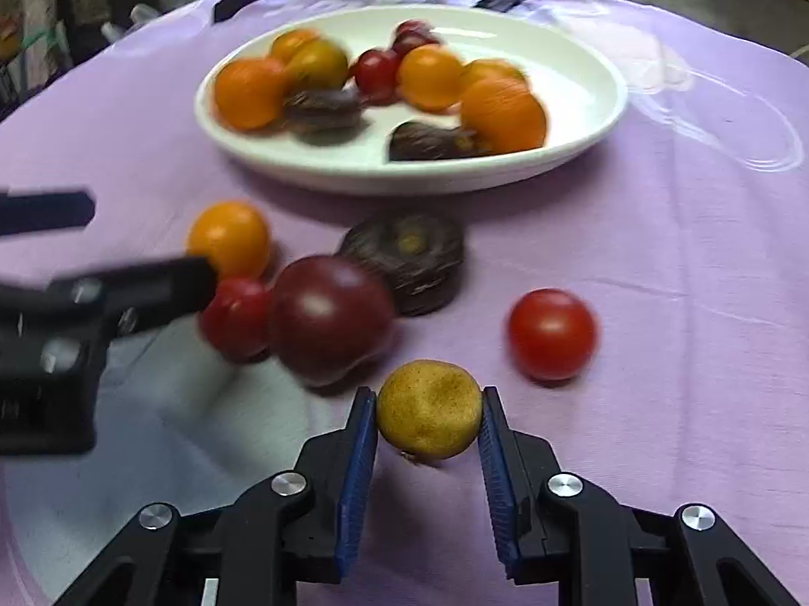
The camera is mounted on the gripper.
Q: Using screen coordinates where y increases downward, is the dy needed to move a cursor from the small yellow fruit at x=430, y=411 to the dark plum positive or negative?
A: Negative.
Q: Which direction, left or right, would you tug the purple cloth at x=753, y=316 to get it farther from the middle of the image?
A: Right.
